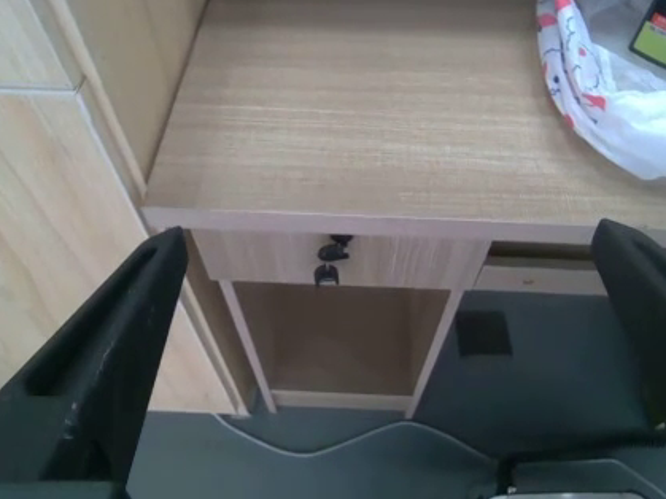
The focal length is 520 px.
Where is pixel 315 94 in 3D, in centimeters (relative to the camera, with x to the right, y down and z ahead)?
(-1.8, -15.5, 53.8)

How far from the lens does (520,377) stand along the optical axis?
111.7cm

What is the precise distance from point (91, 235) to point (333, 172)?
0.242 m

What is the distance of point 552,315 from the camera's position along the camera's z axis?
3.940ft

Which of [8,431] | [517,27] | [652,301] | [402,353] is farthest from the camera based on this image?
[402,353]

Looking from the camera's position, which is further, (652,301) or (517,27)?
(517,27)

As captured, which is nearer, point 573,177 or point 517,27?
point 573,177

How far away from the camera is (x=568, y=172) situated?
0.483 m

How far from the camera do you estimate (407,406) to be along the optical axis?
1.001 m

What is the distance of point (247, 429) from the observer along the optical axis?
1055 millimetres

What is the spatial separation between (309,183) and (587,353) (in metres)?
0.939

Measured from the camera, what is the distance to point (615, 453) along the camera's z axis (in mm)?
1024

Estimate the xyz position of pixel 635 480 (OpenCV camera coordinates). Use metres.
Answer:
(0.584, 0.448, 1.000)

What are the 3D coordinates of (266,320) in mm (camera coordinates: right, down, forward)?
(-114, 122, 898)

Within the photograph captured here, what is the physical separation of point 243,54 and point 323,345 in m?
0.597

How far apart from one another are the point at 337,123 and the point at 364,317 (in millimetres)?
598

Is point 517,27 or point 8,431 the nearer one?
point 8,431

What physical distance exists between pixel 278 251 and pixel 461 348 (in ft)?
2.433

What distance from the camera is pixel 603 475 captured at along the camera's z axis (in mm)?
1001

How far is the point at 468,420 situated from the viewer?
3.490 ft

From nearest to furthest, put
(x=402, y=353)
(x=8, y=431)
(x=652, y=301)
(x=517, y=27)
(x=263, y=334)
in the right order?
(x=8, y=431) < (x=652, y=301) < (x=517, y=27) < (x=263, y=334) < (x=402, y=353)

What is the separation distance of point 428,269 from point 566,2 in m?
0.295

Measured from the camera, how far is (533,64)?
22.51 inches
